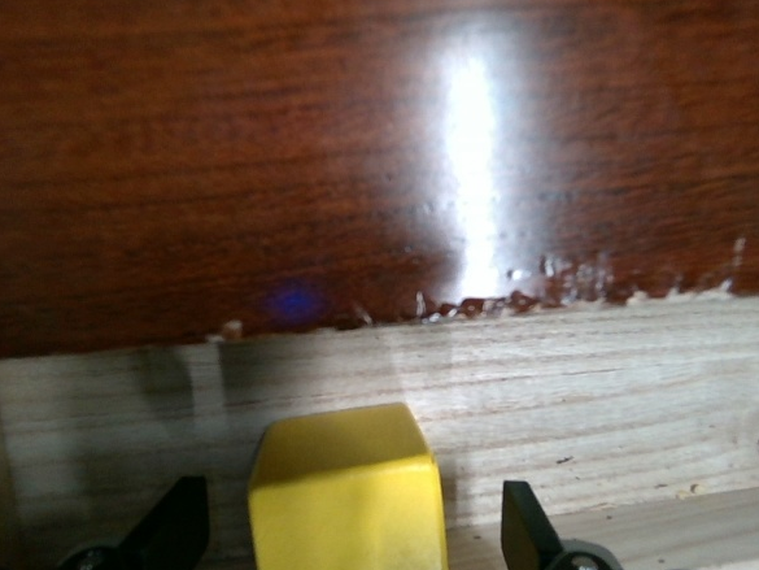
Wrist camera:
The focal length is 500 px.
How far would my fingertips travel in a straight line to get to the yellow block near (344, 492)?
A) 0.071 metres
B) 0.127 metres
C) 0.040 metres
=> C
